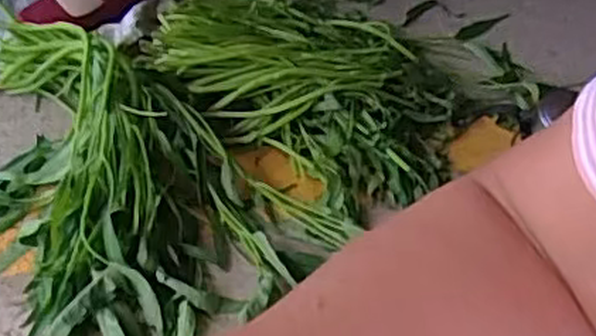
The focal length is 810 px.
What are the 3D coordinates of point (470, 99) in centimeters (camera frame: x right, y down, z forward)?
(26.3, -10.4, 126.7)

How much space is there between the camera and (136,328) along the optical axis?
89.4cm

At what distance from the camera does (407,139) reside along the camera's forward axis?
1.16 meters

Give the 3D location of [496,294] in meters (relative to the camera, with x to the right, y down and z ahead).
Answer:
(0.072, 0.046, 0.305)

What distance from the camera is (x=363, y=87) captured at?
3.820 ft

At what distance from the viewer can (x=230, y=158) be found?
1.09 metres

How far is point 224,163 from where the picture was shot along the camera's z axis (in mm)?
1066

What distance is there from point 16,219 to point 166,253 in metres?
0.20

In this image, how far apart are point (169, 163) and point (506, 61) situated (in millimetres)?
640

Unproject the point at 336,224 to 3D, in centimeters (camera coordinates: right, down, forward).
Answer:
(4.7, 7.1, 102.8)

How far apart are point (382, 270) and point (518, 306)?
52 millimetres

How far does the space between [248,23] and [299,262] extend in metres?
0.41

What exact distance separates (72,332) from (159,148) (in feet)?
0.88

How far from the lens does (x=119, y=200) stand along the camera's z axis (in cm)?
97.4

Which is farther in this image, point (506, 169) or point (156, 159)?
point (156, 159)

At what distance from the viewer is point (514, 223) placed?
32.1 cm

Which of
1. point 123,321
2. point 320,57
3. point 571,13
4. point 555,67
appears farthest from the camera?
point 571,13

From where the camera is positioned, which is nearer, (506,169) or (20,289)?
(506,169)

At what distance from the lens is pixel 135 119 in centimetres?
99.9

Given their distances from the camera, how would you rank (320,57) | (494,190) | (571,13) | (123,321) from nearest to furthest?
1. (494,190)
2. (123,321)
3. (320,57)
4. (571,13)

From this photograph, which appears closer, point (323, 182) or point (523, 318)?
point (523, 318)

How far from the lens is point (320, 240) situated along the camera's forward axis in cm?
102.5

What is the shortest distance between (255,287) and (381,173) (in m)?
0.26
